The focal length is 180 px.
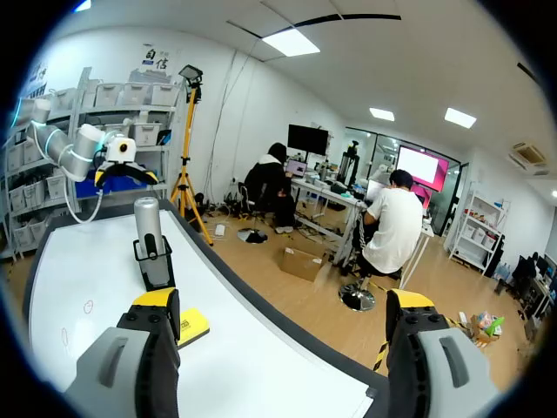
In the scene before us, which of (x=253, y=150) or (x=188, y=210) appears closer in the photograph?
(x=188, y=210)

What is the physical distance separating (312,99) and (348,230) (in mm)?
3526

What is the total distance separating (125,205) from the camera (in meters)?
0.60

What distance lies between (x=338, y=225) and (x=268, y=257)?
186.3cm

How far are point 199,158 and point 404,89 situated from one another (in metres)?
3.62

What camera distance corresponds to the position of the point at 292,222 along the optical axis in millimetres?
2521

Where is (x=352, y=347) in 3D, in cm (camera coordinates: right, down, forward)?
(47.9, 93.6, 95.5)

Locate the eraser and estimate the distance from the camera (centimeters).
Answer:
(193, 326), 24.6 centimeters

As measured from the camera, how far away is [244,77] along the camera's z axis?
2.37 metres

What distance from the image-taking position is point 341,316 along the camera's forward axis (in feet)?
4.10

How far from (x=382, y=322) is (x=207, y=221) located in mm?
2317

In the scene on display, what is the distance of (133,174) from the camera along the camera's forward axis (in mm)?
332

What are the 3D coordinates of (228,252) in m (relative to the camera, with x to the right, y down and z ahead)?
(-0.559, 0.409, 1.794)

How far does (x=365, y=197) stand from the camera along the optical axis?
1.80 m

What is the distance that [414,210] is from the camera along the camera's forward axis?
103.4cm

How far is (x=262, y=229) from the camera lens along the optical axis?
8.029 ft

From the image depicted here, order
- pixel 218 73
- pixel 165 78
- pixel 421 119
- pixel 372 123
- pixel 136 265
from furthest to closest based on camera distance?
1. pixel 372 123
2. pixel 421 119
3. pixel 218 73
4. pixel 165 78
5. pixel 136 265

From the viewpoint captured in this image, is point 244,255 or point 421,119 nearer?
point 244,255

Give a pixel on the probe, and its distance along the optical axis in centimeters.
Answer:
(149, 222), 23.4 centimeters
